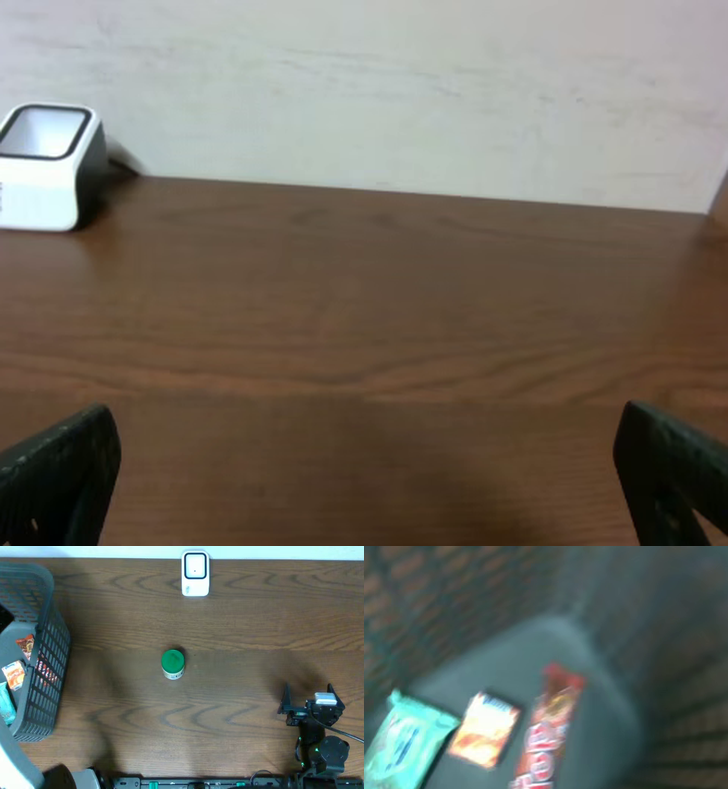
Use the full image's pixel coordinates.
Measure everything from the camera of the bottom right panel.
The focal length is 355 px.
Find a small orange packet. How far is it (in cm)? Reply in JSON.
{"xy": [484, 729], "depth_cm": 39.6}
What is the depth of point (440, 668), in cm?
42.3
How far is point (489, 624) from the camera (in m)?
0.404
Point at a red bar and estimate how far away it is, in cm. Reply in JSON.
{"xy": [542, 742], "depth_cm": 41.2}
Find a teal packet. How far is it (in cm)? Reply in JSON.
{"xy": [396, 755], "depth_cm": 38.5}
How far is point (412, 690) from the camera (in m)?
0.423
